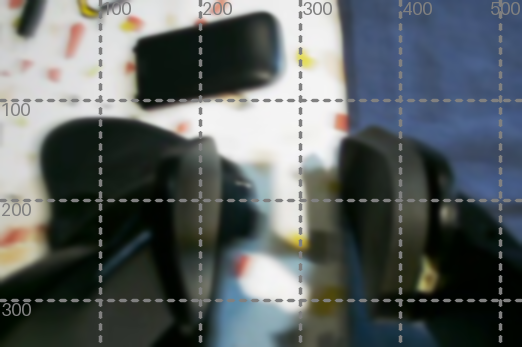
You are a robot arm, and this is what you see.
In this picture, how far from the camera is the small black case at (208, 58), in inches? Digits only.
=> 8
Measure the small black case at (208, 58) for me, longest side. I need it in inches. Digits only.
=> 3
